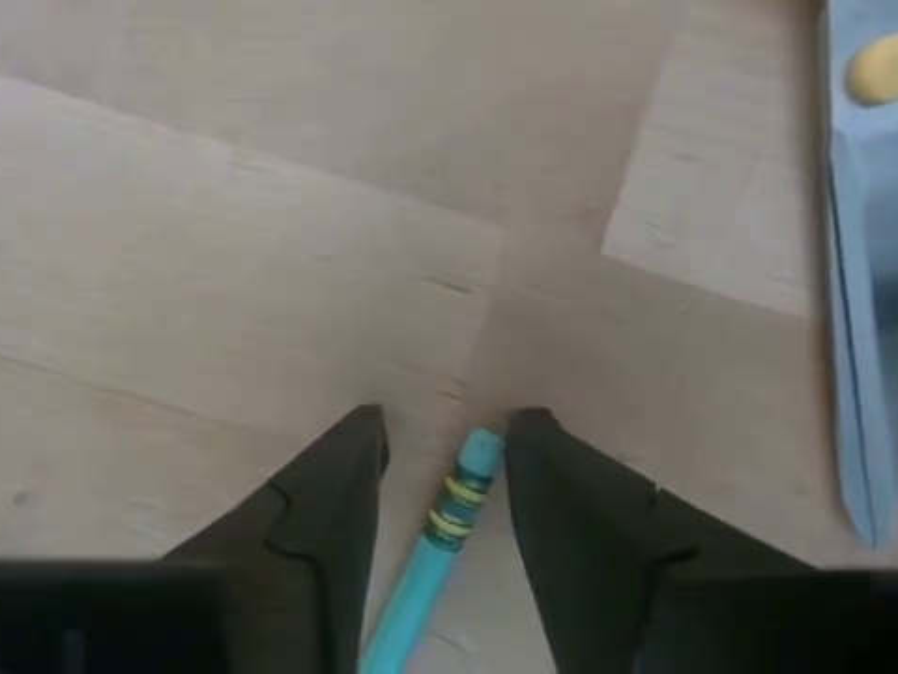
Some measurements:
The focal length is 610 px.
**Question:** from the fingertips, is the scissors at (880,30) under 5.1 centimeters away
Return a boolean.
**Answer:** False

